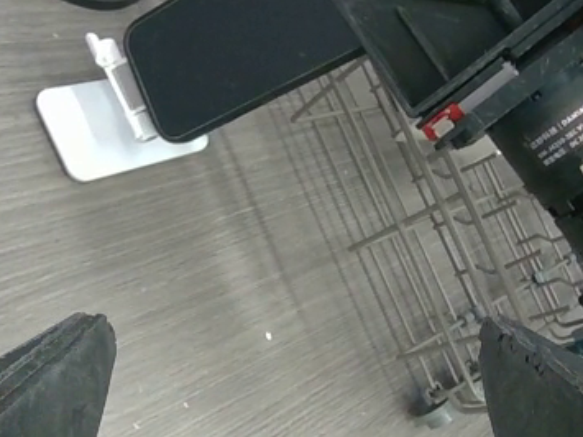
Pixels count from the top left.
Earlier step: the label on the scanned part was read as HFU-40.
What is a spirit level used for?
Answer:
A spirit level is used to check whether a surface is perfectly horizontal or vertical.
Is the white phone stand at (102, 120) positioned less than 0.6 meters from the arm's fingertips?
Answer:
Yes
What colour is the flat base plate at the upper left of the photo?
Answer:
White
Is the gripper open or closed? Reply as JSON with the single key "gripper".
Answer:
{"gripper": "open"}
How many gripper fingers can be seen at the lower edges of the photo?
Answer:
There are two gripper fingers in view.
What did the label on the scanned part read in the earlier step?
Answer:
HFU-40
